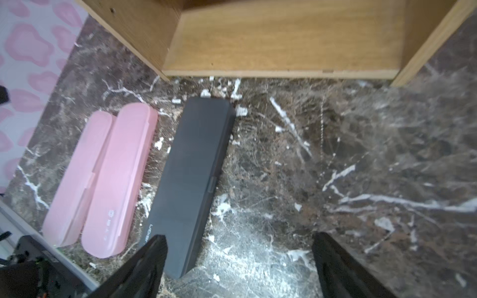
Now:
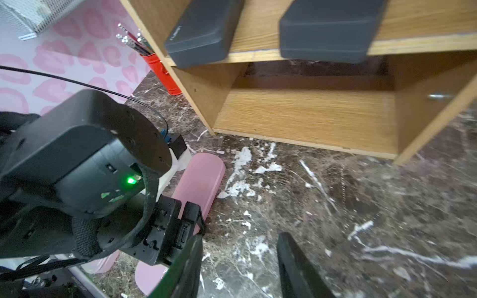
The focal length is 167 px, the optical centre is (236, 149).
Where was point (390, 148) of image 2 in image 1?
[389, 62]
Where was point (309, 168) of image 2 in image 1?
[280, 107]
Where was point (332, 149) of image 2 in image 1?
[311, 77]
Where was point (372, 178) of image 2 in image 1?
[360, 110]
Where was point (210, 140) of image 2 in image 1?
[165, 88]
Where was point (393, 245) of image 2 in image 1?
[377, 193]
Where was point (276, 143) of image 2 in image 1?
[242, 79]
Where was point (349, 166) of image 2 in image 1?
[332, 97]
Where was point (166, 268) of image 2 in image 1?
[125, 237]
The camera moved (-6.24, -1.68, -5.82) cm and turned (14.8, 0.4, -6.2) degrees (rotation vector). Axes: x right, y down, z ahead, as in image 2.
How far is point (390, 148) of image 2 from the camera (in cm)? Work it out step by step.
Match in image 1: (389, 62)
Lens distortion: small, but non-square pixels can throw off triangulation
Depth ~ 23.0 cm
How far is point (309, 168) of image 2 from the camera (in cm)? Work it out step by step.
Match in image 1: (280, 107)
Lens distortion: small
Corrected for the turn = (280, 107) rotated by (-14.8, -0.4, 6.2) degrees = (279, 156)
Disparity in x = 279 - 309 = -30 px
Pixels from centre = 279 - 236 = 43 px
Depth = (focal length * move right - pixels from centre * move ahead) / disparity = (167 * (-6.24) - 43 * (-5.82)) / (-30) = (-1042.08 - (-250.26)) / (-30) = -791.82 / (-30) = 26.4 cm
